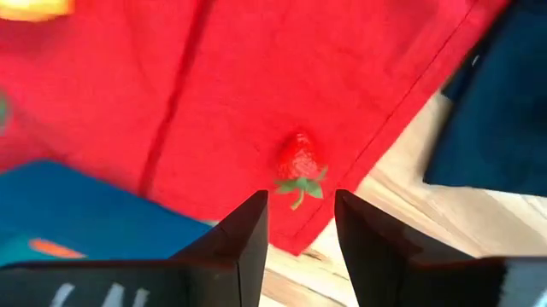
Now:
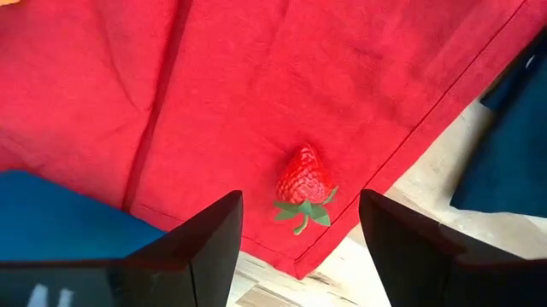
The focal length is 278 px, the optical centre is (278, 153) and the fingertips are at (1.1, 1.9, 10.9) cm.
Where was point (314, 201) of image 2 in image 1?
[309, 177]
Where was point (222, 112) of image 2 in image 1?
[231, 104]
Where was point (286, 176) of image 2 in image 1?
[285, 156]
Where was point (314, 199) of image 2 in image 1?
[309, 174]
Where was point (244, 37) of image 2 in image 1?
[251, 39]
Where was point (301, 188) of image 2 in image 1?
[298, 165]
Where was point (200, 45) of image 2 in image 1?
[215, 48]
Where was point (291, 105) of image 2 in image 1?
[289, 97]
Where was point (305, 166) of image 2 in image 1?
[301, 147]
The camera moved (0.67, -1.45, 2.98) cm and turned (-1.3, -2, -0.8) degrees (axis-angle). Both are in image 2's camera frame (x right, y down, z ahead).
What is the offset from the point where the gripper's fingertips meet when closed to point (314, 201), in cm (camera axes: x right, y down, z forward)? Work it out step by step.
Match in image 1: (309, 177)
Lens distortion: small
Without the rotation = (309, 177) rotated by (1.3, 2, 0.8) degrees = (319, 171)
Disparity in y = 171 − 201 = -30 px
Pixels from centre = 171 − 153 = 18 px
Depth = (focal length × move down − pixels from centre × move ahead) / disparity = (278 × (-1.45) − 18 × 2.98) / (-30) = (-403.1 − 53.64) / (-30) = -456.74 / (-30) = 15.2 cm
Right of the camera = (x − centre x) × depth / focal length = (314 − 278) × 15.2 / 278 = 2.0 cm
Down from the camera = (y − centre y) × depth / focal length = (201 − 153) × 15.2 / 278 = 2.6 cm
From the fingertips = (right, down, depth) − fingertips = (2.0, 2.6, 15.2) − (1.1, 1.9, 10.9) = (0.9, 0.7, 4.3) cm
Between the fingers? no
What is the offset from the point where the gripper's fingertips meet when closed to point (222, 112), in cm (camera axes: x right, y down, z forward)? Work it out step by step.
Match in image 1: (231, 104)
Lens distortion: small
Without the rotation = (231, 104) rotated by (1.3, 2, 0.8) degrees = (241, 97)
Disparity in x = 241 − 222 = 19 px
Pixels from centre = 241 − 278 = -37 px
Depth = (focal length × move right − pixels from centre × move ahead) / disparity = (278 × 0.67 − (-37) × 2.98) / 19 = (186.26 − (-110.26)) / 19 = 296.52 / 19 = 15.6 cm
Right of the camera = (x − centre x) × depth / focal length = (222 − 278) × 15.6 / 278 = -3.1 cm
Down from the camera = (y − centre y) × depth / focal length = (112 − 153) × 15.6 / 278 = -2.3 cm
From the fingertips = (right, down, depth) − fingertips = (-3.1, -2.3, 15.6) − (1.1, 1.9, 10.9) = (-4.2, -4.2, 4.7) cm
Between the fingers? no
